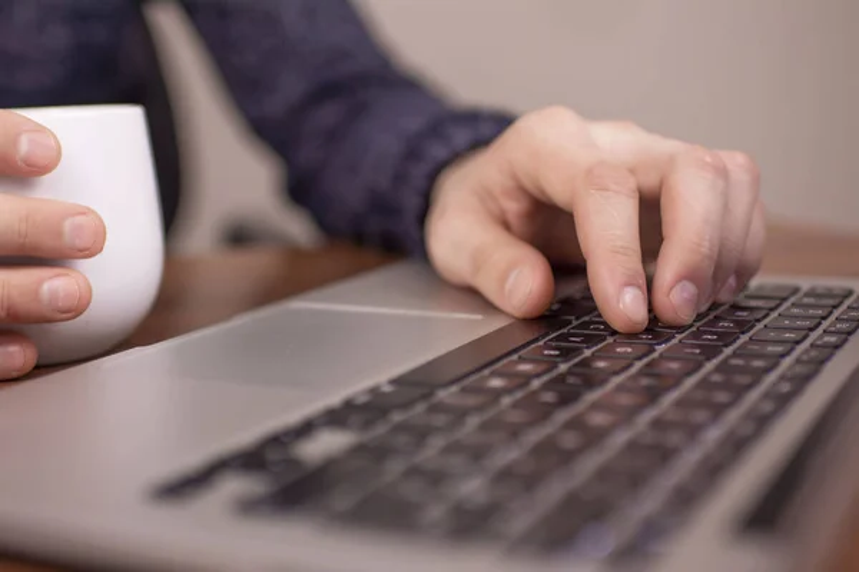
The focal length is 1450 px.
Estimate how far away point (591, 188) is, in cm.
44.3
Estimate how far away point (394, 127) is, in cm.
60.8
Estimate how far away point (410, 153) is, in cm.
59.3
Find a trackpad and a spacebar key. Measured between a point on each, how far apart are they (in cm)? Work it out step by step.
Trackpad: at (318, 346), depth ≈ 41.1 cm
Spacebar key: at (478, 353), depth ≈ 39.2 cm
Gap in the image plane ≈ 4.5 cm
Depth gap = 41.1 - 39.2 = 1.9 cm
Straight-line distance = sqrt(gap in the image plane^2 + depth gap^2) = sqrt(4.5^2 + 1.9^2) = 4.9 cm
